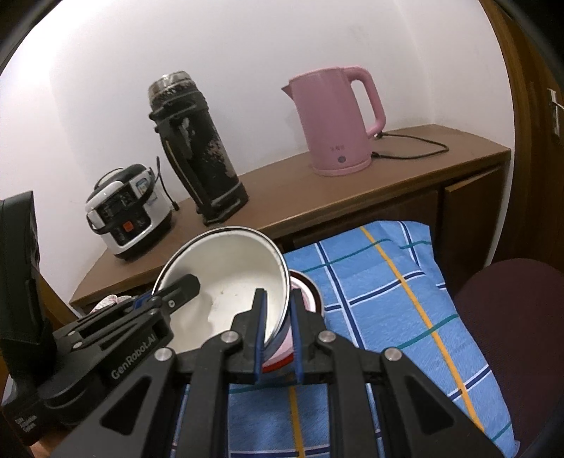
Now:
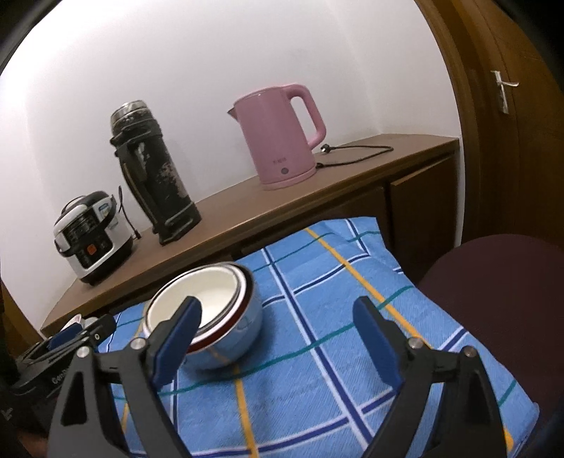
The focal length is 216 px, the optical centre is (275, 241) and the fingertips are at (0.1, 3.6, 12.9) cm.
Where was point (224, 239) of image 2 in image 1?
[277, 229]
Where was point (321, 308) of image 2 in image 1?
[375, 325]
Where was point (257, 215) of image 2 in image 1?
[313, 209]
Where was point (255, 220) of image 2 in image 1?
[311, 213]
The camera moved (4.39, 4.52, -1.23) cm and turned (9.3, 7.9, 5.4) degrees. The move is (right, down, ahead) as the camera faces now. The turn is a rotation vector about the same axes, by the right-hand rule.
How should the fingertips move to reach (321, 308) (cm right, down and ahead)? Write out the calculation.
Same point in image 1: (375, 325)
Lens distortion: too large to triangulate
Depth ≈ 21.6 cm
Right of the camera ≈ 4.8 cm
Down from the camera ≈ 7.1 cm
Offset = (right, down, depth) - fingertips = (4.8, 7.1, 21.6) - (0.1, 3.6, 12.9) = (4.7, 3.5, 8.7) cm
Between the fingers? no
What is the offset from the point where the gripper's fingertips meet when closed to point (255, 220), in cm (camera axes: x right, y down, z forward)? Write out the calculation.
Same point in image 1: (311, 213)
Lens distortion: small
Corrected for the turn = (311, 213) rotated by (-9.3, -7.9, -5.4) degrees = (280, 247)
Shift in y = 247 - 220 = 27 px
Pixels from centre = 247 - 241 = 6 px
Depth = (focal length * move down - pixels from centre * move ahead) / shift = (216 * 4.52 - 6 * (-1.23)) / 27 = (976.32 - (-7.38)) / 27 = 983.7 / 27 = 36.4 cm
Right of the camera = (x - centre x) * depth / focal length = (255 - 275) * 36.4 / 216 = -3.4 cm
Down from the camera = (y - centre y) * depth / focal length = (220 - 241) * 36.4 / 216 = -3.5 cm
Offset = (right, down, depth) - fingertips = (-3.4, -3.5, 36.4) - (0.1, 3.6, 12.9) = (-3.5, -7.1, 23.5) cm
Between the fingers? no
